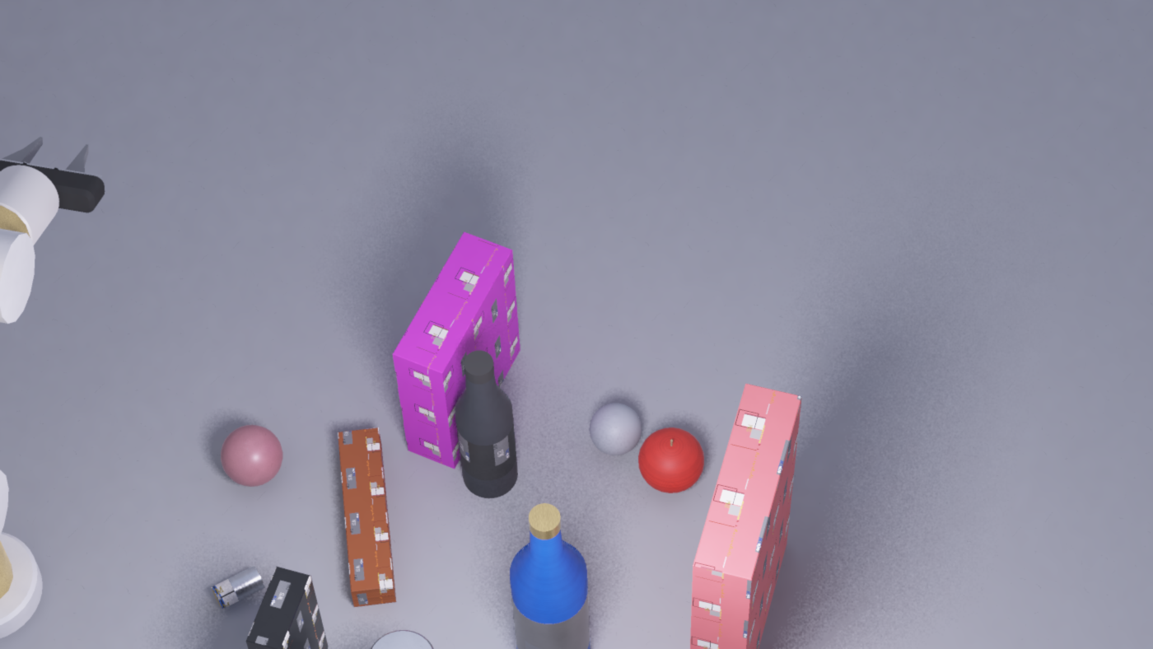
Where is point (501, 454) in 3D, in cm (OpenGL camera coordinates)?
(-7.8, -13.6, -267.0)

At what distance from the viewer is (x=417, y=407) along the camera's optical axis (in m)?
2.679

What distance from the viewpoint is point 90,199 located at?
102.04 inches

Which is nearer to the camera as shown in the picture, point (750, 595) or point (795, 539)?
point (750, 595)

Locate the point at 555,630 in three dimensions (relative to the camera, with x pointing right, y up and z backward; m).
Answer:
(-0.021, -0.302, -2.507)

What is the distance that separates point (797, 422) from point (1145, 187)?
2.292 feet

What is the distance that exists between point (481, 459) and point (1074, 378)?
669 mm

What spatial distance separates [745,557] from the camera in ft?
7.714

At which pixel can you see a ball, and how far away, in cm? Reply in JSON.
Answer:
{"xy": [251, 455], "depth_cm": 270.4}

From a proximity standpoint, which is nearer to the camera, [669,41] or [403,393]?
[403,393]

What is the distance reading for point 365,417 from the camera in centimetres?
279.8

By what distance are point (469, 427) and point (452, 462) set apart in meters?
0.134

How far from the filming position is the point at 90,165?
2992 millimetres

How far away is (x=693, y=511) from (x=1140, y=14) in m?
0.876

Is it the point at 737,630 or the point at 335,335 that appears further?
the point at 335,335

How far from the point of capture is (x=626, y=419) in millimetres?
2727

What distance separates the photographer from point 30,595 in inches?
104.52

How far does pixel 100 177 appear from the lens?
2.622 metres
